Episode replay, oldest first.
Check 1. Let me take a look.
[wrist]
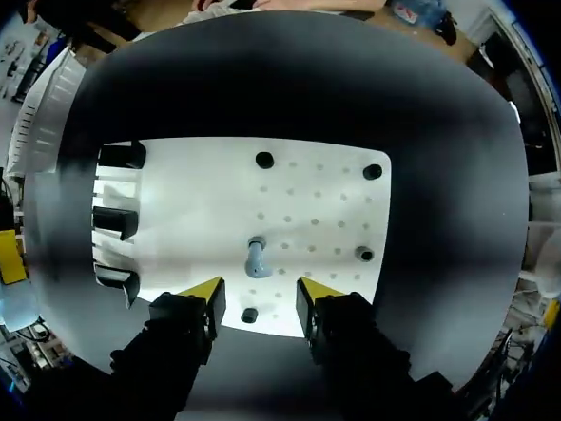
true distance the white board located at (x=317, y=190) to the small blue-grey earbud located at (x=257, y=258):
64 mm
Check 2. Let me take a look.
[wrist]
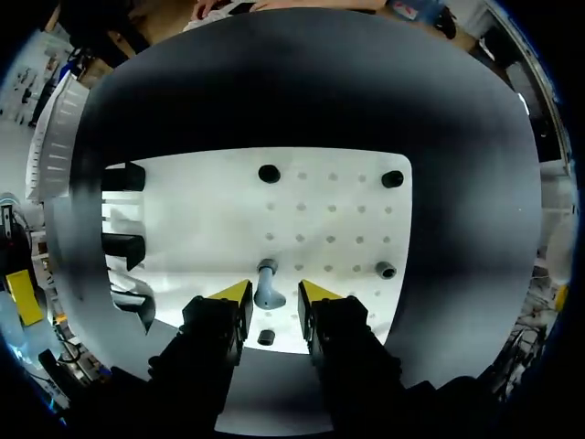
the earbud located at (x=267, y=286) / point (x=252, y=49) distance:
194 mm
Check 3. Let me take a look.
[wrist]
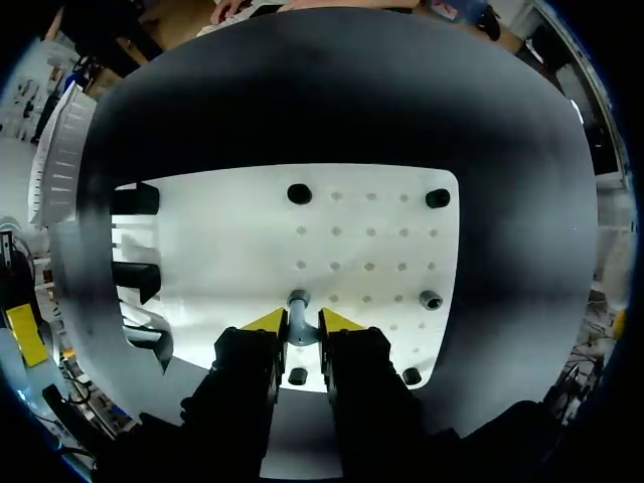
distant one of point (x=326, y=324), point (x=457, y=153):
Point (x=457, y=153)
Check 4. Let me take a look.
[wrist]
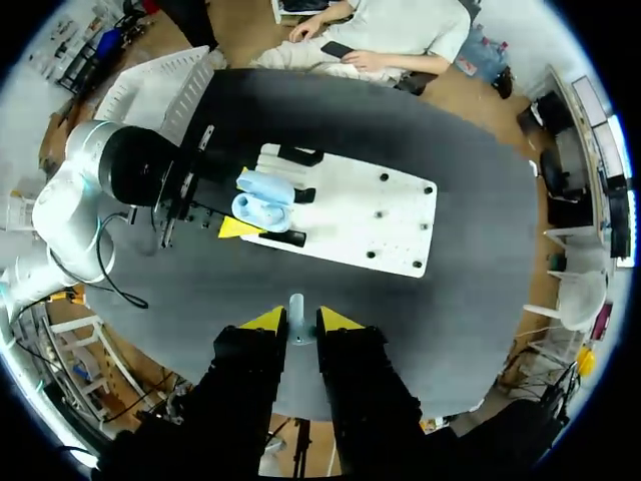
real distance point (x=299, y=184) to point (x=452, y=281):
308 mm
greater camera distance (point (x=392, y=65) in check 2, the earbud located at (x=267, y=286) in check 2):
Point (x=392, y=65) in check 2
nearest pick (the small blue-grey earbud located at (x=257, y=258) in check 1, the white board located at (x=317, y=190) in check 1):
The small blue-grey earbud
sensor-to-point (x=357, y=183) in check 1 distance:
143 mm
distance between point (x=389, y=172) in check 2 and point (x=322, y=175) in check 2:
45 mm
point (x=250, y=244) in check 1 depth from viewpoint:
138 mm
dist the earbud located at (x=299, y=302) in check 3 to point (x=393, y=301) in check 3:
57 mm
